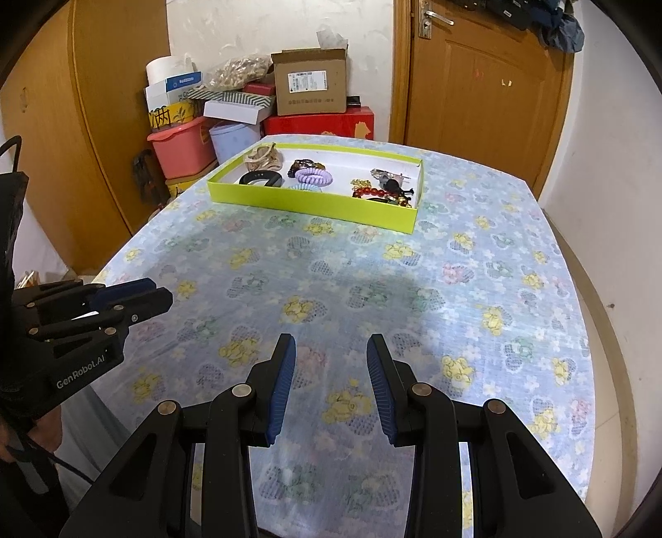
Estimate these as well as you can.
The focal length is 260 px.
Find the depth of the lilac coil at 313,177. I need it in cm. 33.3 cm
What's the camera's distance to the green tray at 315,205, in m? 0.277 m
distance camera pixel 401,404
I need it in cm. 7.2 cm
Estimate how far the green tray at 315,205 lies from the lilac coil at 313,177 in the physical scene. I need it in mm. 81 mm
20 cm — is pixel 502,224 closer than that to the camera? Nope
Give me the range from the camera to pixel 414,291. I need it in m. 0.213 m
